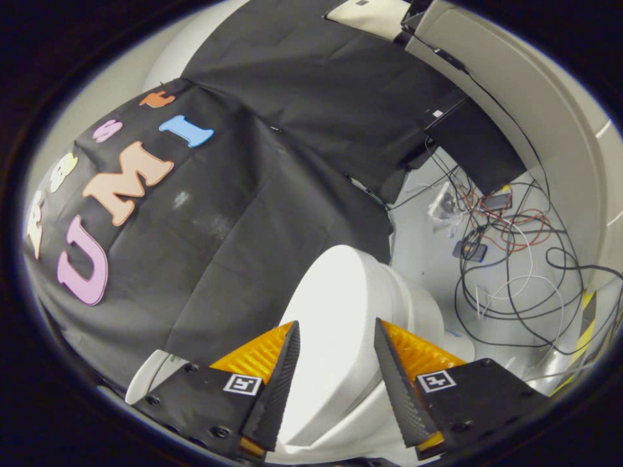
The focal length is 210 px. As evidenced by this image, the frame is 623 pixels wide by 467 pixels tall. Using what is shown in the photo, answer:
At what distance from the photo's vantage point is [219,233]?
2.284 ft

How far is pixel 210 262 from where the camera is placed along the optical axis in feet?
2.108

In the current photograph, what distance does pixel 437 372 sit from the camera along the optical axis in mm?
53

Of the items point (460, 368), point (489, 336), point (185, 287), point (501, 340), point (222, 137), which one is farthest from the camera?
point (222, 137)

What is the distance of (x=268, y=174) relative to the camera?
885mm

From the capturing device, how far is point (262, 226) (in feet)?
2.576

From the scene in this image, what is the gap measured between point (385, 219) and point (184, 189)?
3.049 feet

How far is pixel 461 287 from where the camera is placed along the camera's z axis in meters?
0.456

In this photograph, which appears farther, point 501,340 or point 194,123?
point 194,123

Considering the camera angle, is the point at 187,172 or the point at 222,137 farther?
the point at 222,137

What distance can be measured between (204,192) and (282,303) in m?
0.541

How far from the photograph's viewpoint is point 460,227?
557 mm

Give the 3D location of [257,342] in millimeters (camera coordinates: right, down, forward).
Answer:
(-33, 70, 103)

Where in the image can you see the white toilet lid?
(341,324)

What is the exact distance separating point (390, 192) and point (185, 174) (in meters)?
0.991

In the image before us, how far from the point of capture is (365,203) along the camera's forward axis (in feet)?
3.367

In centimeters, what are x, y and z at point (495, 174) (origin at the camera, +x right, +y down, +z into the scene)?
(51.4, -20.5, 41.4)

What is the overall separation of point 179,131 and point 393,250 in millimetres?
1165
